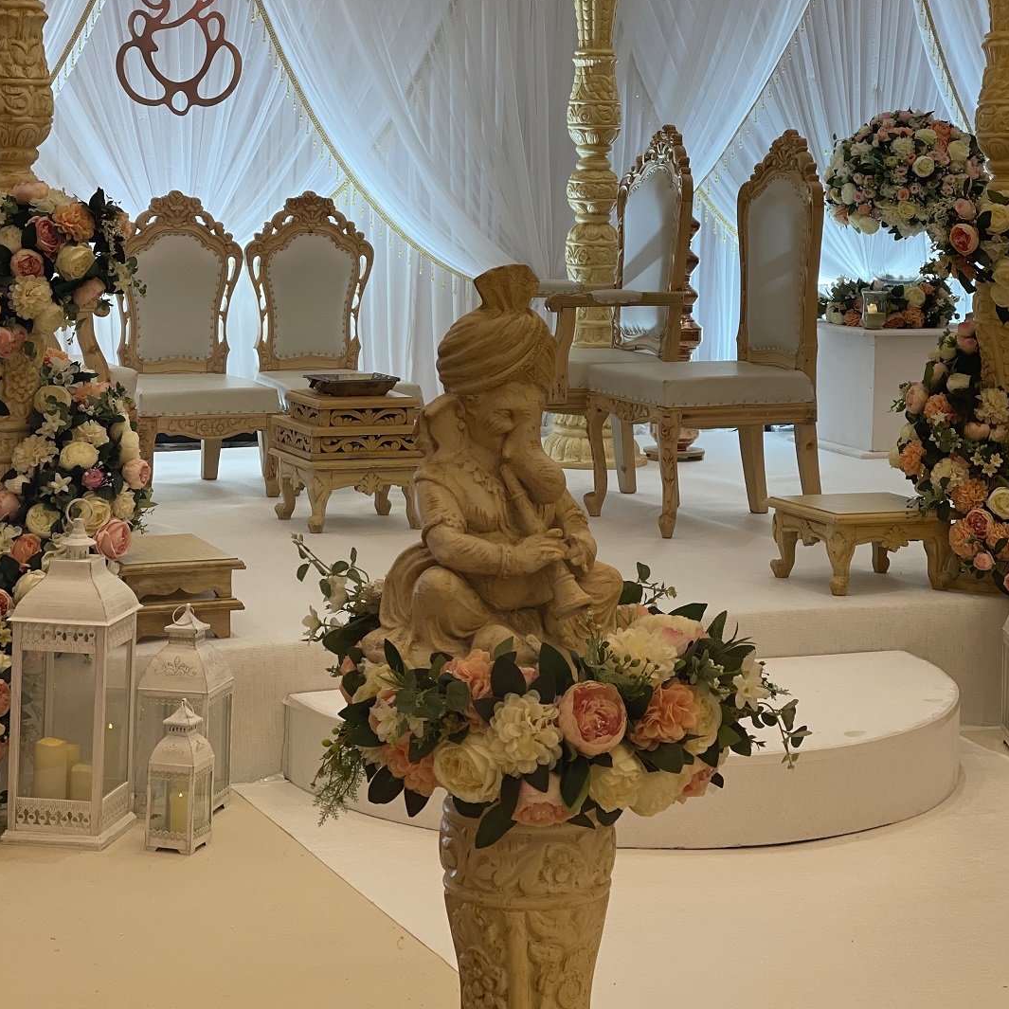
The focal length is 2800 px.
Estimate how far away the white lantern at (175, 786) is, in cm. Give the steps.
Edge pixels: (183, 699), (177, 851)
True span ≈ 34.9 cm
Apparent span = √((183 − 177)² + (851 − 699)²) = 152 px
Depth = focal length × true span / apparent span = 2800 × 34.9 / 152 = 642.9 cm
